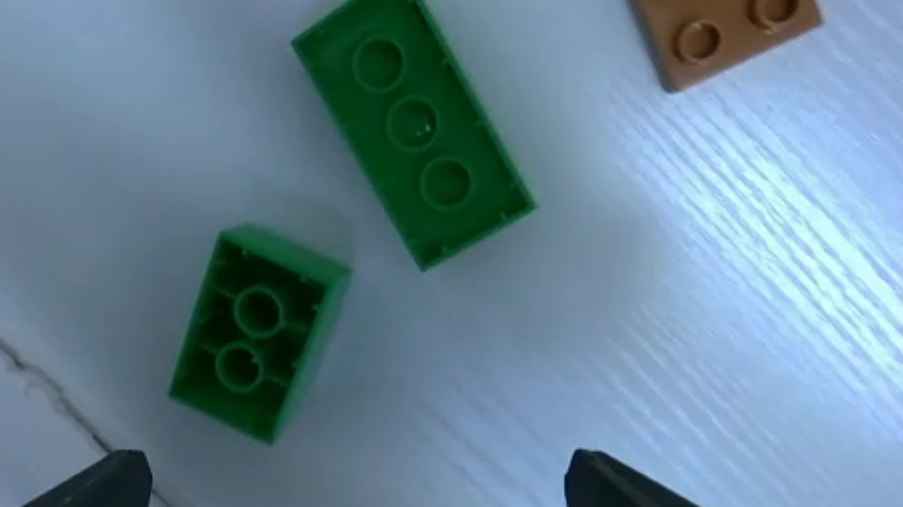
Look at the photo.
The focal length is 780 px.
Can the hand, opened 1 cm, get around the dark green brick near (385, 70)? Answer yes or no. no
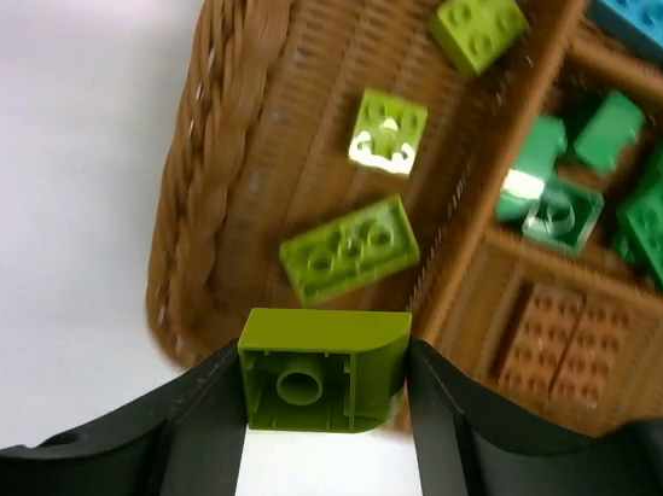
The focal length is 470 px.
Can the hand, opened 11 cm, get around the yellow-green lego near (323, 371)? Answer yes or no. yes
